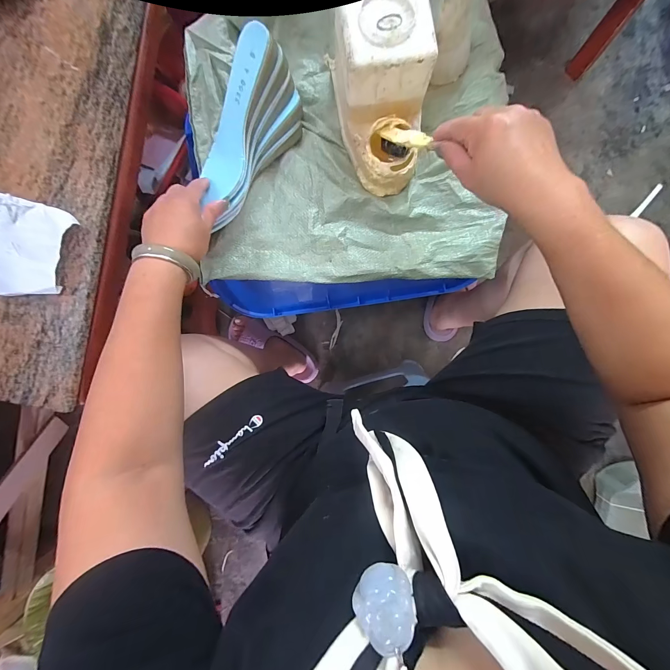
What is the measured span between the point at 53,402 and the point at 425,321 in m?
0.789

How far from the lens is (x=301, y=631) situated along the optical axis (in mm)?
155

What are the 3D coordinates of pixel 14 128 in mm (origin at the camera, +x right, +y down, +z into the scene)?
(-408, -263, 380)

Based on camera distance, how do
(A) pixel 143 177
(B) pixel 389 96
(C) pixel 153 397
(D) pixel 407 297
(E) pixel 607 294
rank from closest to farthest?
1. (E) pixel 607 294
2. (C) pixel 153 397
3. (B) pixel 389 96
4. (D) pixel 407 297
5. (A) pixel 143 177

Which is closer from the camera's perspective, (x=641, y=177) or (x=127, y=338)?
(x=127, y=338)

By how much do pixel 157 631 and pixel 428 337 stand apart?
0.791m

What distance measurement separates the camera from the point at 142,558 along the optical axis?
195mm

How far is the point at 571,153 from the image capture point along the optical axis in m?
0.824

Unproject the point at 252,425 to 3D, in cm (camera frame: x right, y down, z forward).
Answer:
(-11.1, 12.1, 39.9)

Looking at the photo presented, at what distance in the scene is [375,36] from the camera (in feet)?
1.082

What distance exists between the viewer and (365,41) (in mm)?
331

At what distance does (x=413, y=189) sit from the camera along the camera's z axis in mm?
428

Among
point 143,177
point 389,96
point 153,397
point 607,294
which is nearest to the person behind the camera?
point 607,294

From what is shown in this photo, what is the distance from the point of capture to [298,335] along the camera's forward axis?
85.2 centimetres

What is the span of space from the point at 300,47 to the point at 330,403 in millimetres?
517

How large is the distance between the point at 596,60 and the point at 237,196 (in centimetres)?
107.9

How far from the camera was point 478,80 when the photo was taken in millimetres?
420

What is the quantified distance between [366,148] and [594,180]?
2.790 feet

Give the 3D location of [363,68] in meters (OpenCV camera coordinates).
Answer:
(0.031, -0.297, 0.332)

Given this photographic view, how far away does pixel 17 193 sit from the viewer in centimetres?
38.0

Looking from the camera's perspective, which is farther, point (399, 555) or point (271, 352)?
point (271, 352)

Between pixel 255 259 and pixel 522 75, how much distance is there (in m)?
0.994

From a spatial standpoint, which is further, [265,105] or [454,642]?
[265,105]
